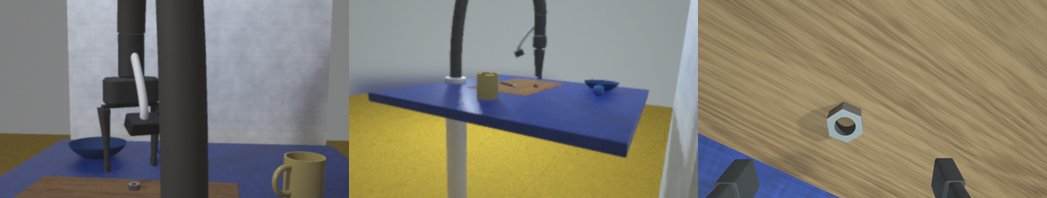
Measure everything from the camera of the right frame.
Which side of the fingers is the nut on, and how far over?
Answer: The lateral move that lines the hand up with the nut is 0.4 cm to the left.
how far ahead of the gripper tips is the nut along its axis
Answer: For the fingertips to be even with the nut, the arm must advance 3.3 cm.
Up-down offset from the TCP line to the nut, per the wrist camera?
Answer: From the hand camera's perspective, the nut is offset from the gripper centerline by 0.3 cm up.
